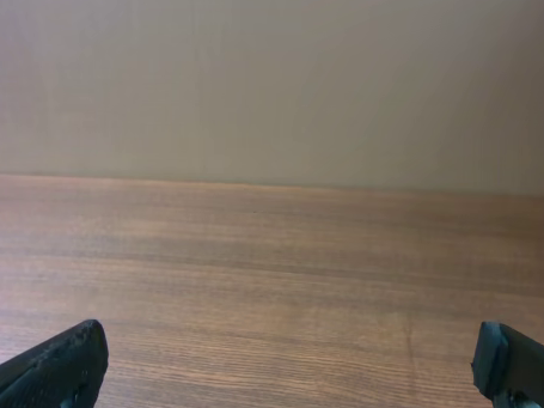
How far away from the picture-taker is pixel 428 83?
0.529 meters

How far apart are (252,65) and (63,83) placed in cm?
30.6

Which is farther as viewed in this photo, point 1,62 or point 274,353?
point 1,62

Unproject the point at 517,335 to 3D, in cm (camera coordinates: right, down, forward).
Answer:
(5.3, 2.8, 8.0)

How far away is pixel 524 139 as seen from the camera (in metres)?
0.540

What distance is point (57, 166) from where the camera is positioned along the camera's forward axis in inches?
27.53

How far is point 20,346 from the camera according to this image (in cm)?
34.6

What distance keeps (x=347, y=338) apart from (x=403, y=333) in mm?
51

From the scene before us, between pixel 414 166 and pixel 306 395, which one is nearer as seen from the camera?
pixel 306 395

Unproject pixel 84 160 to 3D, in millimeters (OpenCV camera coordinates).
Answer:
(-320, -74, 685)

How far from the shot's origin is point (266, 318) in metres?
0.363

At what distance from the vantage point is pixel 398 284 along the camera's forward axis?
1.307 feet

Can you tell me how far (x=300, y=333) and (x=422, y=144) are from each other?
366 mm

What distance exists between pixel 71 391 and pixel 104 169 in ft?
2.158

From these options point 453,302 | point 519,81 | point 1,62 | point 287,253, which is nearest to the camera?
point 453,302

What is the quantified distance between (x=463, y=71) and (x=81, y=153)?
617mm

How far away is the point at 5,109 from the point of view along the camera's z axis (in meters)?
0.665

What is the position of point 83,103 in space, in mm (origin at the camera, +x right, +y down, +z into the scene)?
(-300, -161, 636)

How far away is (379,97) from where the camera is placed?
1.804ft

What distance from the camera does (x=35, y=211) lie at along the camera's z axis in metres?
0.583

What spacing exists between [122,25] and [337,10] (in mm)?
309

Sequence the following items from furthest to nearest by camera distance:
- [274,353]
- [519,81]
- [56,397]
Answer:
1. [519,81]
2. [274,353]
3. [56,397]

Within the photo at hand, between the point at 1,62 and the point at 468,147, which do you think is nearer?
the point at 468,147
